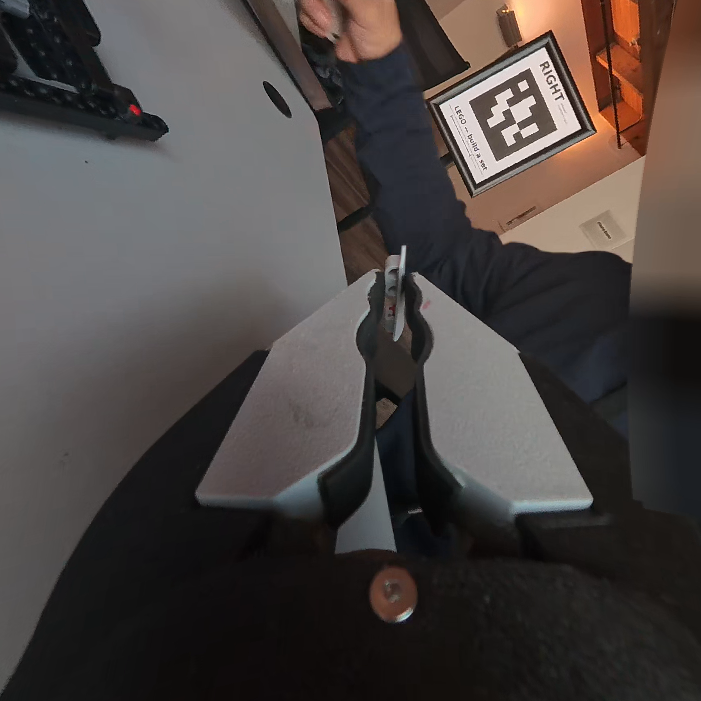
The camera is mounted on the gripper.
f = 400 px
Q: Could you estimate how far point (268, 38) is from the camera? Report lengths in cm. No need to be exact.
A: 42 centimetres
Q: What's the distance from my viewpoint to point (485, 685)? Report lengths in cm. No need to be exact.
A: 4 centimetres
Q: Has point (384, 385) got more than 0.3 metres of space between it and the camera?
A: yep
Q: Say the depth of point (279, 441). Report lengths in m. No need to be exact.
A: 0.08 metres
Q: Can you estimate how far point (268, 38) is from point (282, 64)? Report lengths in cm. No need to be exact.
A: 3 centimetres
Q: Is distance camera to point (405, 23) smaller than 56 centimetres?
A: nope
